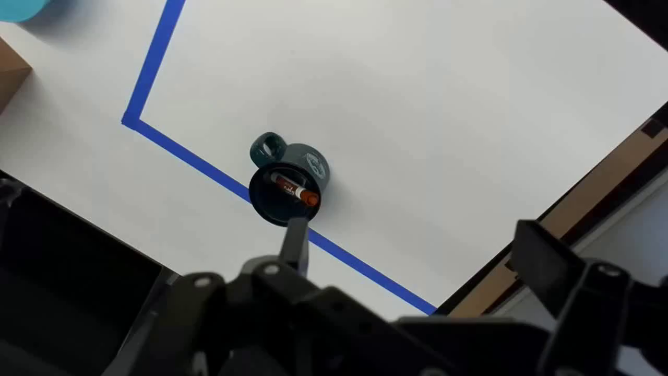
what's the real distance the mug at (293, 163) to the marker at (309, 197)
(A) 0.108 meters
(B) 0.051 meters
-> (B) 0.051 meters
Am I right that the mug at (293, 163) is wider than 0.2 meters?
(A) No
(B) Yes
-> (A) No
Where along the depth axis is the marker, counting from the camera?
(A) 0.289 meters
(B) 0.519 meters
-> (B) 0.519 meters
